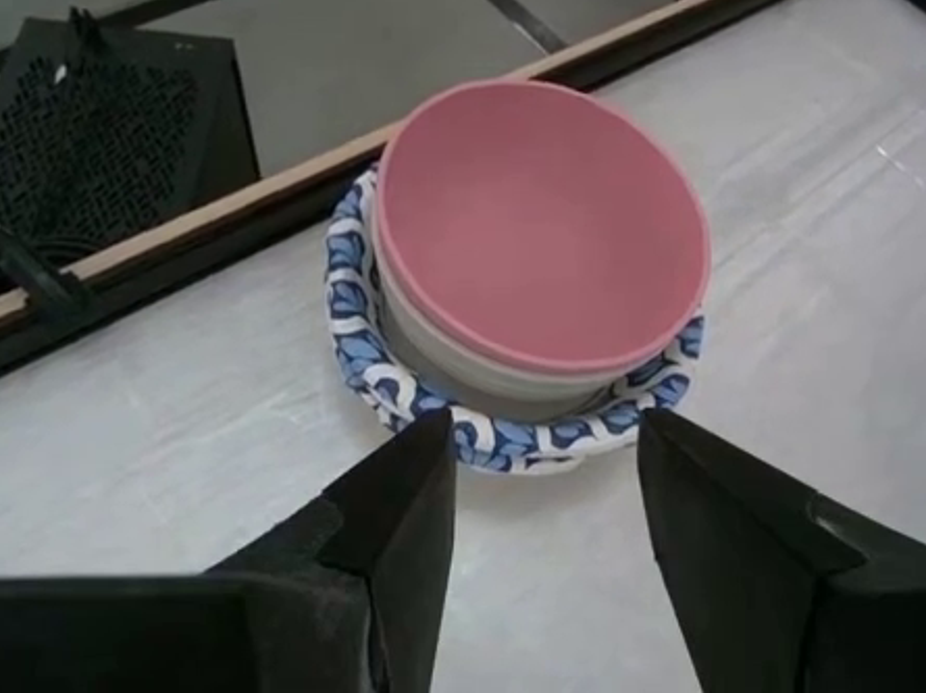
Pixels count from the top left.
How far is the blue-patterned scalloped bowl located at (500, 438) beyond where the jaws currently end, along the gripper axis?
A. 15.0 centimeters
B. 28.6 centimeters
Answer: A
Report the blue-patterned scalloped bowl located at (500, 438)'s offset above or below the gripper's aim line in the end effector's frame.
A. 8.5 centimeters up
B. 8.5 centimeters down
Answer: B
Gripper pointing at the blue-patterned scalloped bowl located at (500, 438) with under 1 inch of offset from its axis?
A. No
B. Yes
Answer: A
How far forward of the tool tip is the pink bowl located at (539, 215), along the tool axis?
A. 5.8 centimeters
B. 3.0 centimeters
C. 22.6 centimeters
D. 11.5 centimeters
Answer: C
